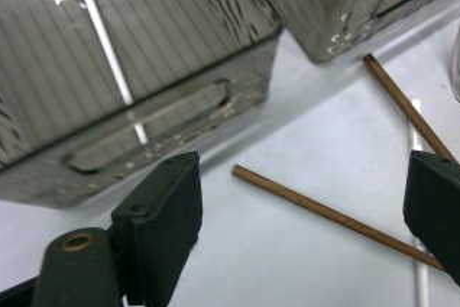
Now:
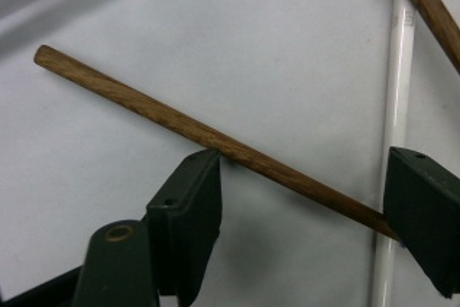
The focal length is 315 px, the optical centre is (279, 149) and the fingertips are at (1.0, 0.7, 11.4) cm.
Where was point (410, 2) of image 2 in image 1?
[417, 131]
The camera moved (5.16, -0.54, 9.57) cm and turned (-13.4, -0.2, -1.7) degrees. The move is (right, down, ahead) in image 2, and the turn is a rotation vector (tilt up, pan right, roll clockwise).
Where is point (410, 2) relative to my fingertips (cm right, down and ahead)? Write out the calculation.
In image 1: (417, 131)
Lens distortion: small
Without the rotation = (417, 131) rotated by (13.4, 0.2, 1.7) degrees = (426, 59)
Shift in y = 59 - 2 = 57 px
Pixels from centre = 59 - 149 = -90 px
Depth = (focal length · move down - pixels from centre · move ahead) / shift = (315 · (-0.54) - (-90) · 9.57) / 57 = (-170.1 - (-861.3)) / 57 = 691.2 / 57 = 12.1 cm
Right of the camera = (x - centre x) · depth / focal length = (410 - 279) · 12.1 / 315 = 5.0 cm
Down from the camera = (y - centre y) · depth / focal length = (2 - 149) · 12.1 / 315 = -5.6 cm
Offset = (right, down, depth) - fingertips = (5.0, -5.6, 12.1) - (1.0, 0.7, 11.4) = (4.0, -6.3, 0.7) cm
Would closing now pinch that exact spot? no
